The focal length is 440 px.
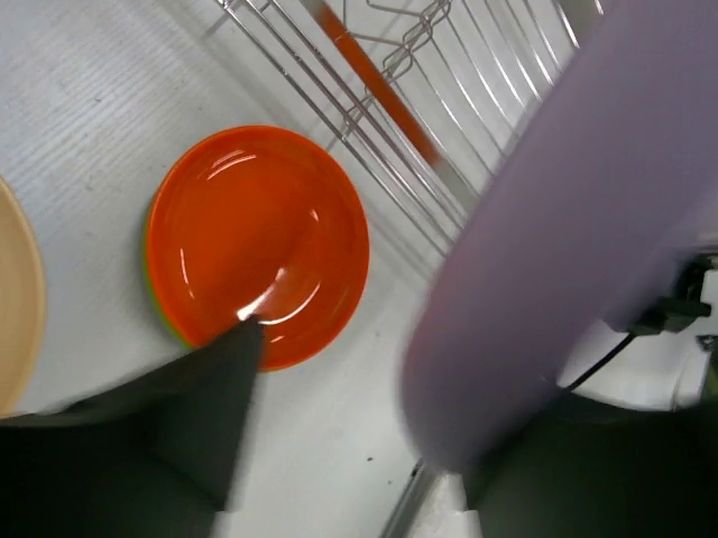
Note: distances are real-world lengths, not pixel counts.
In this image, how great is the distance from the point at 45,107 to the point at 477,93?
0.37 m

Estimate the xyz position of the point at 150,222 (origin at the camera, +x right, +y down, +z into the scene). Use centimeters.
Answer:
(-11.0, -2.7, 22.6)

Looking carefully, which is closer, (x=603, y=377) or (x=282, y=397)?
(x=282, y=397)

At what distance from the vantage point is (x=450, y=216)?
42.0 centimetres

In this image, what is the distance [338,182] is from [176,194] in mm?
108

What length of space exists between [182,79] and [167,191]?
3.37 inches

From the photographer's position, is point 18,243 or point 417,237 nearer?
point 18,243

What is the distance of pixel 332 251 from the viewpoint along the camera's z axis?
31.7 cm

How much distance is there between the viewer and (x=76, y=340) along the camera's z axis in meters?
0.24

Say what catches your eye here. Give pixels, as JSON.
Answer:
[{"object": "green plate", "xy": [159, 311]}]

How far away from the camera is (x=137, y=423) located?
0.06 m

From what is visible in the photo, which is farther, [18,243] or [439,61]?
[439,61]

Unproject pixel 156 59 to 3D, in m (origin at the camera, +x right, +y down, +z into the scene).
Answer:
(-0.123, -0.129, 0.259)

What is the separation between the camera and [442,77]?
0.41 m

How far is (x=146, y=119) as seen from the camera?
25.7cm

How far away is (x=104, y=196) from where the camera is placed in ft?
0.81

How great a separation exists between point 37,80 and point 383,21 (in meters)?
0.26

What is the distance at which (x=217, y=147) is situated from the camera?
249mm
